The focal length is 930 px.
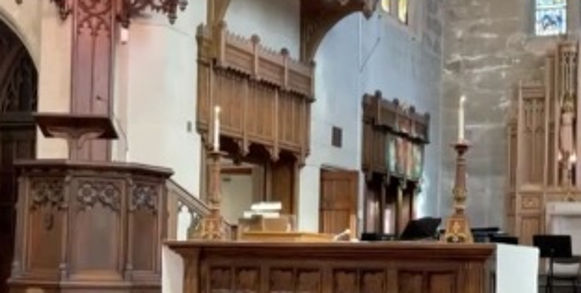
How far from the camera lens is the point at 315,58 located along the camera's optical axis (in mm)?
10450

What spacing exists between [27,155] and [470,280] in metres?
5.62

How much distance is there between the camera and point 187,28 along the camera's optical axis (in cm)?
833

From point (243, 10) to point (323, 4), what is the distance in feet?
4.05

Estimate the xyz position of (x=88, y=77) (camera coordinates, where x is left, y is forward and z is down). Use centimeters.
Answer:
(155, 765, -53)

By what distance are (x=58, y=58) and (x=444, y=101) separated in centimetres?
860

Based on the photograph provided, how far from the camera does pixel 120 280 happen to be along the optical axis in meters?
6.64

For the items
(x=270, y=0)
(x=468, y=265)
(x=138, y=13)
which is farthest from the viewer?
(x=270, y=0)

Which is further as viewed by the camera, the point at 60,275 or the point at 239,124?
the point at 239,124

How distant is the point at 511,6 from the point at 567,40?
129 cm

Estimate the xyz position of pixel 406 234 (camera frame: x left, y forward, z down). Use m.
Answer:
(-1.01, 8.08, 0.76)

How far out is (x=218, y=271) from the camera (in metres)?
4.65

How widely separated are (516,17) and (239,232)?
1125 cm

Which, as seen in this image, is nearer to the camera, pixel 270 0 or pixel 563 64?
pixel 270 0

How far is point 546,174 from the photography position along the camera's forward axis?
13.8 metres

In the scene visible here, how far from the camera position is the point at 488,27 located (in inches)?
603

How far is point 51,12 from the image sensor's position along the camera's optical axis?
7939 millimetres

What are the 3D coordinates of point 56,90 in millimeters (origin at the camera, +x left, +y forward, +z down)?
(1833, 7826, -432)

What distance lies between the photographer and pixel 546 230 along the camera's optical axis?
13.6 m

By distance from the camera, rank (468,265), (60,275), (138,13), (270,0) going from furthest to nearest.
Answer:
(270,0) → (138,13) → (60,275) → (468,265)

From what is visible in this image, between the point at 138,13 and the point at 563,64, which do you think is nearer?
the point at 138,13

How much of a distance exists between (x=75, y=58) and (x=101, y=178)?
1.41 m

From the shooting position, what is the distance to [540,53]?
1486 centimetres
